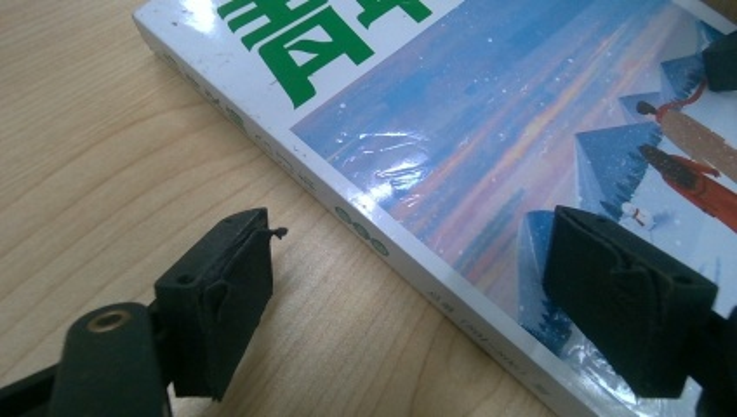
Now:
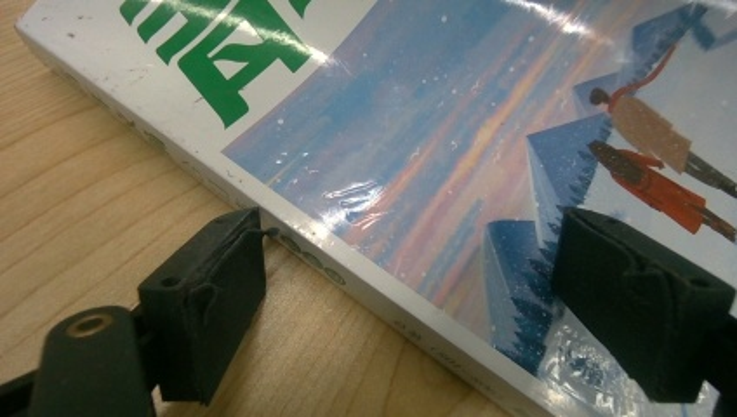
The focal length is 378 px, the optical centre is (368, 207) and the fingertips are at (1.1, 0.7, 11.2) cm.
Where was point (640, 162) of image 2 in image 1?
[694, 168]
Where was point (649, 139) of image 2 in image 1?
[702, 149]
